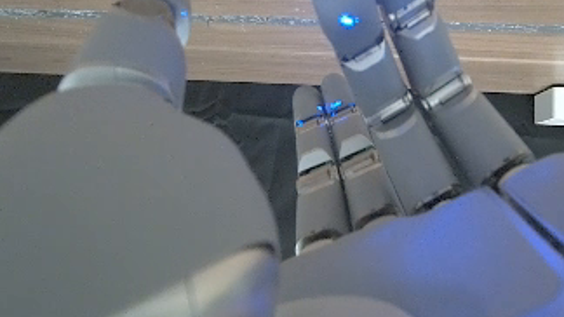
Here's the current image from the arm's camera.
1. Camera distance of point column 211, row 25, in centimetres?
Roughly 40 centimetres from the viewpoint.
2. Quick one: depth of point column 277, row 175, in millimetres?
Its depth is about 631 millimetres.
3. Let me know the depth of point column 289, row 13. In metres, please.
Somewhere near 0.35 metres.
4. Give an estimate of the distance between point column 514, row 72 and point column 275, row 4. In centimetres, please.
Around 31 centimetres, point to point.
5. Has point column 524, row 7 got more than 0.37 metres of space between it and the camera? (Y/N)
N
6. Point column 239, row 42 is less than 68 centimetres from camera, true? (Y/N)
Y
